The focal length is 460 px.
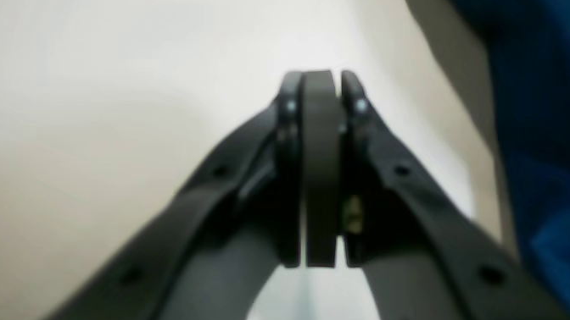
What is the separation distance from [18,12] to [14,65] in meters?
0.018

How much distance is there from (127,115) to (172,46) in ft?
0.086

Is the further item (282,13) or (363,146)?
(282,13)

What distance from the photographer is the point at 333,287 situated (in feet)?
0.465

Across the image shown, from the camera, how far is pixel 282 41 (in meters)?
0.151

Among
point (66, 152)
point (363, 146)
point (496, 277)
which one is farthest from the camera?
point (66, 152)

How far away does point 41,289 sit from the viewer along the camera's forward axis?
137mm

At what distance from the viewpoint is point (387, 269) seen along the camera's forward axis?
8.9 centimetres

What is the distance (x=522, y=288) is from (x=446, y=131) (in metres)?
0.095

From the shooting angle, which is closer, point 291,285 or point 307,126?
point 307,126

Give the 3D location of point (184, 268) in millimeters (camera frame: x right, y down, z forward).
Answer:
(-14, 15, 66)

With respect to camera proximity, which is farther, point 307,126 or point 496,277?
point 307,126

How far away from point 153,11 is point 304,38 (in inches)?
1.97

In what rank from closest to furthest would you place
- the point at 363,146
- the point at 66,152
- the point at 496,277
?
the point at 496,277
the point at 363,146
the point at 66,152

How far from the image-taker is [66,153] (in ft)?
0.464

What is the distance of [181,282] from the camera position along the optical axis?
6.5 cm

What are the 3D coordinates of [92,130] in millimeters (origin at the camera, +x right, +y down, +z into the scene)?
(-58, -9, 143)

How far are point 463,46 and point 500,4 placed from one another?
0.070 ft

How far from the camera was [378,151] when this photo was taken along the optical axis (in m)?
0.089

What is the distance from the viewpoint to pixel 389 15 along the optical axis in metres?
0.154

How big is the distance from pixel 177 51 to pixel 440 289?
0.113 m

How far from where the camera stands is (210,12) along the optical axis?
151mm

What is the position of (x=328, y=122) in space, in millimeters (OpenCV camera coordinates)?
(10, -8, 99)
